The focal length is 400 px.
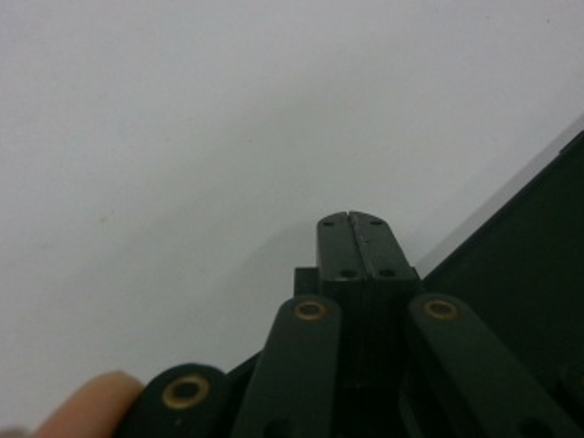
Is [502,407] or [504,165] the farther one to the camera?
[504,165]

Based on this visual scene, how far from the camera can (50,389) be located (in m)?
0.109

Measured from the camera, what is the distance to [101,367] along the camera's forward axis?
0.110m

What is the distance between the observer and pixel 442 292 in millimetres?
91

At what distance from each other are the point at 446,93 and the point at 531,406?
11.0cm

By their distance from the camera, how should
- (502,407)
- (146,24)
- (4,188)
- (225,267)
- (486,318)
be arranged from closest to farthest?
1. (502,407)
2. (486,318)
3. (225,267)
4. (4,188)
5. (146,24)

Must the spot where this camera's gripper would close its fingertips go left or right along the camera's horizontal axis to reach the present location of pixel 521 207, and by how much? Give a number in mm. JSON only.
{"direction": "right", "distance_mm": 40}

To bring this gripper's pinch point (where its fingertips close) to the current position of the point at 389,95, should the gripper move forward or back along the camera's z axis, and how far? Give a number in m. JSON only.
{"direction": "forward", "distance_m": 0.023}

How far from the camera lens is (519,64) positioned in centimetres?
13.4

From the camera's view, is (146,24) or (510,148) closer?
(510,148)

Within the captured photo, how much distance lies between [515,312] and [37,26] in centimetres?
20.6

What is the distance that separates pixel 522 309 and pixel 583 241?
2.3cm

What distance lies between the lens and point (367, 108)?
0.441ft

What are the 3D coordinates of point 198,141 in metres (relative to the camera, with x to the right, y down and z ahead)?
(-0.032, -0.026, 0.138)

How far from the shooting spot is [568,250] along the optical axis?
0.297ft

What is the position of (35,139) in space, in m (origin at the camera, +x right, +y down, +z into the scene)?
(-0.091, -0.028, 0.147)

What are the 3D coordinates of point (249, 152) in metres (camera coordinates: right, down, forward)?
(-0.014, -0.022, 0.133)

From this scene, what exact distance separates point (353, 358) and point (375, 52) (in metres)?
0.113

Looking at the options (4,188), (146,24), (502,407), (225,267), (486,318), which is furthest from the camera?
(146,24)

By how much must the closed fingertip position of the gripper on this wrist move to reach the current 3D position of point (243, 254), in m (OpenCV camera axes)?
(-0.031, 0.003, 0.006)

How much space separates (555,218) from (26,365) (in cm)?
14.5

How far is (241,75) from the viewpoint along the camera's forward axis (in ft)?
0.484

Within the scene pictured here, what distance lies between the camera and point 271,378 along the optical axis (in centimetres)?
5.6

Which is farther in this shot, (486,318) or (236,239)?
(236,239)

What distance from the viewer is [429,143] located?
12.6 cm

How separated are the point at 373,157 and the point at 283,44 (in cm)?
6.1

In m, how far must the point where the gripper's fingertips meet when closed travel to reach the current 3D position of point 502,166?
0.054
